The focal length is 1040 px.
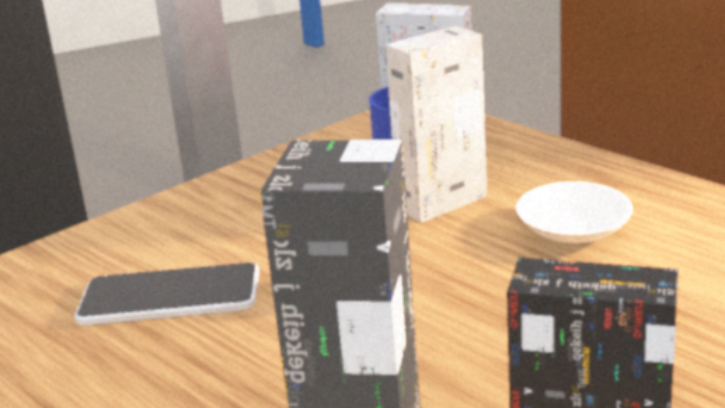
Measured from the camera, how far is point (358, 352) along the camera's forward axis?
2.074 ft

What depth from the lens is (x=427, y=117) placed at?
96.8 cm

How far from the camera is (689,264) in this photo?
89.7 centimetres

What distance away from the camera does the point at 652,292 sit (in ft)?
1.83

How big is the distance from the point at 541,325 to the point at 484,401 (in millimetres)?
193

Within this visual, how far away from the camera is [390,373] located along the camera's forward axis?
2.083ft

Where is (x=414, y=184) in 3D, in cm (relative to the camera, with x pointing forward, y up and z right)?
(99.7, 1.9, 5.0)

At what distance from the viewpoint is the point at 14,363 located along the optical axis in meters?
0.85

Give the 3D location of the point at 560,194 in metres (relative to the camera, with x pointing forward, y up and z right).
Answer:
(1.005, 0.009, 0.193)

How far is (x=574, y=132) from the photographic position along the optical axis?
1581mm

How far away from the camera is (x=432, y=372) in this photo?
0.79 meters

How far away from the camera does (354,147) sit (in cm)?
63.8

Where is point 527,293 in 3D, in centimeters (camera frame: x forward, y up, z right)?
(56.8, -4.9, 9.1)
